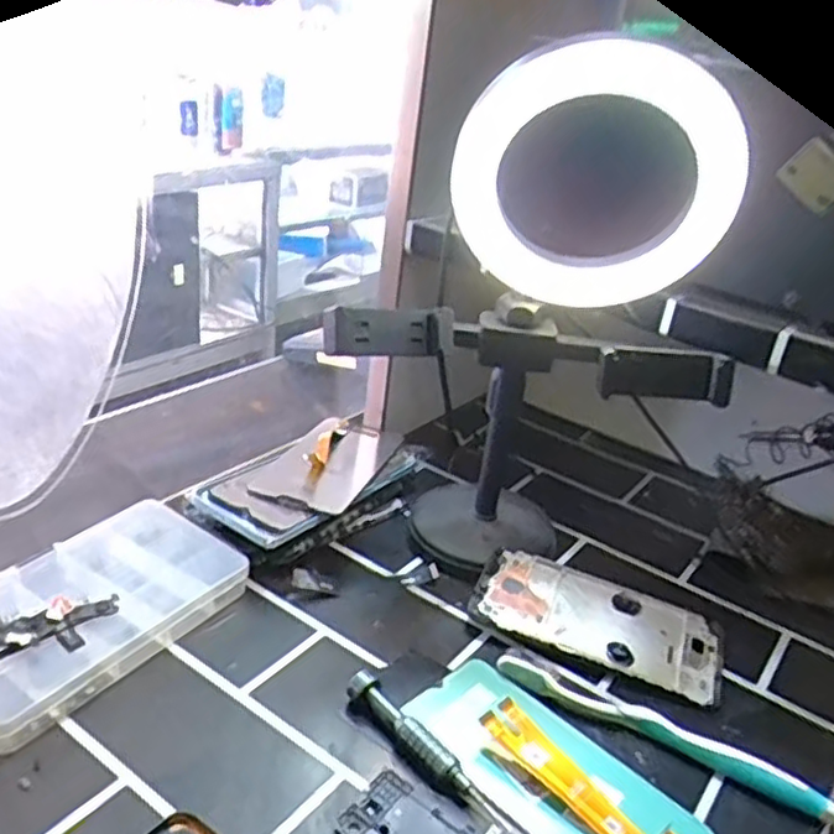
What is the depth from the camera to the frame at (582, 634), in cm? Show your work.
Edge pixels: (479, 579), (723, 669)
Real span across the line of sight ≈ 16.5 cm
Apparent span = √((723 − 479)² + (669 − 579)²) = 260 px
Focal length ≈ 810 px
Depth = focal length × real span / apparent span = 810 × 16.5 / 260 = 51.4 cm
